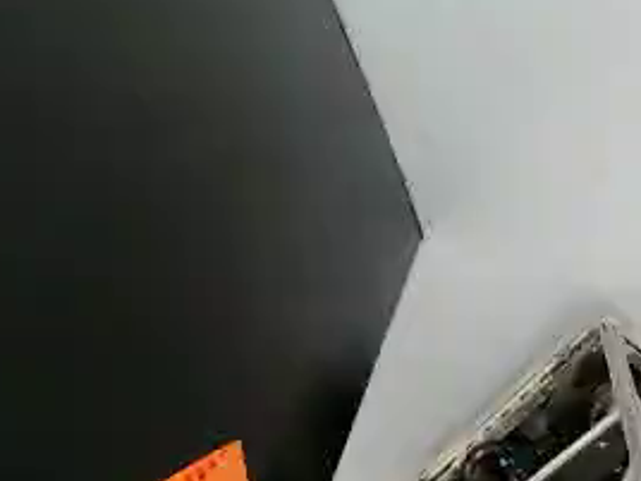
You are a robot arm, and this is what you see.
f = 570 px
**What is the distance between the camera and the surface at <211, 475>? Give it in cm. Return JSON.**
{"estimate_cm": 16.3}

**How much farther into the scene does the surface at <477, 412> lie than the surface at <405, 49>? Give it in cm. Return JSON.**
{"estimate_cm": 18.3}

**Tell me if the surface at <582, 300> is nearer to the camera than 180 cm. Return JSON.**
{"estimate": true}

